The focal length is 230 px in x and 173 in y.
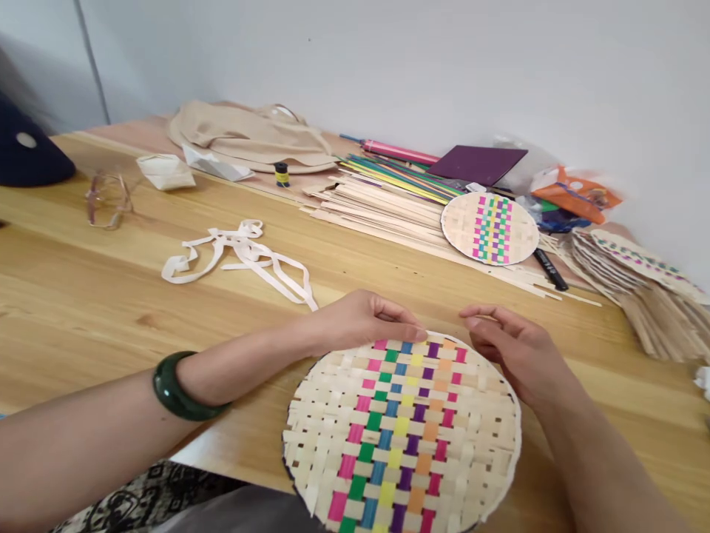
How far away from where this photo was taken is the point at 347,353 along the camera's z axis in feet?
0.715

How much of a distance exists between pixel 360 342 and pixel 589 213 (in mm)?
584

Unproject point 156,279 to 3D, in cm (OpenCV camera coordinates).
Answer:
(-22.0, 1.9, 28.8)

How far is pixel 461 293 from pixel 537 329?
0.444 feet

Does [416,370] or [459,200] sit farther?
[459,200]

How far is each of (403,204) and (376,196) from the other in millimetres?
50

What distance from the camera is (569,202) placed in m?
0.430

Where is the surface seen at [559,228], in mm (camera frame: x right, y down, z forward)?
(468, -116, 486)

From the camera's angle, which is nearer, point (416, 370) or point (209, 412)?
point (209, 412)

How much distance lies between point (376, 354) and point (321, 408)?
0.072 meters

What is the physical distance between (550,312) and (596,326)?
88 millimetres

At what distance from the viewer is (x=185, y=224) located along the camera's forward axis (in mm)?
344

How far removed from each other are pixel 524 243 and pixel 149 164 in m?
0.589

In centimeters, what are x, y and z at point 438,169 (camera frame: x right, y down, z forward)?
(20.0, -30.5, 53.7)

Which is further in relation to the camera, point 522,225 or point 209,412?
point 522,225

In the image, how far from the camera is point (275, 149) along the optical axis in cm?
49.7

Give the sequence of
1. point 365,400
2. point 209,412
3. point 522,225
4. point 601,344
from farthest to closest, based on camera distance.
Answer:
point 522,225
point 601,344
point 365,400
point 209,412

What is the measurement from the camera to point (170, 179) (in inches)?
14.03

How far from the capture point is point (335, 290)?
1.016ft

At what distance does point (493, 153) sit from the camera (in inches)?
18.66

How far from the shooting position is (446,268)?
361mm

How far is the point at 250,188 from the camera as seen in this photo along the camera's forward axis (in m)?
0.429

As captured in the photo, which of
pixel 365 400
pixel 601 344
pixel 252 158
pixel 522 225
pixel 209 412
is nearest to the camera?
pixel 209 412
